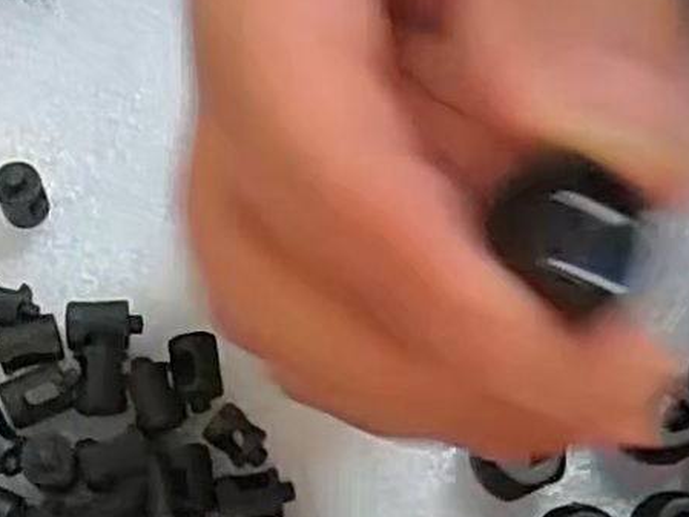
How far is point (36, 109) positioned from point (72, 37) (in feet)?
0.066

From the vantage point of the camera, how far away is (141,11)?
0.229m

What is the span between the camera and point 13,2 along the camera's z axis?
223 millimetres

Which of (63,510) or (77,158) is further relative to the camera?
(77,158)

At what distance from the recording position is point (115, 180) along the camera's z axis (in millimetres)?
211

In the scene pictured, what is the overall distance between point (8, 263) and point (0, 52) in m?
0.051

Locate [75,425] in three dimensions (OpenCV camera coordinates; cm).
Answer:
(-5.1, 3.2, 18.4)

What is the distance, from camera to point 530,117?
94 mm

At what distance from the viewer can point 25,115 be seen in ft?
0.701

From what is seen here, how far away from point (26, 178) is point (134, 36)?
1.95 inches

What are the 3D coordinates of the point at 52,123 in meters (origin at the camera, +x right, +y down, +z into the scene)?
(-0.064, -0.030, 0.214)

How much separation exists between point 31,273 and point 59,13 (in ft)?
0.210

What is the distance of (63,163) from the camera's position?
21.1 cm

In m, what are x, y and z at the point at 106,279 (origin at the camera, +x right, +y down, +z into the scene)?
(-0.049, 0.004, 0.201)

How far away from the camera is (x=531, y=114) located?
9.4 centimetres

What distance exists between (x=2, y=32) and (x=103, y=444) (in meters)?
0.100

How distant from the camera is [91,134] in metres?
0.215

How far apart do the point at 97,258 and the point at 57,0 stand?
6.5 centimetres

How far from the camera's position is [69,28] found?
0.223 metres
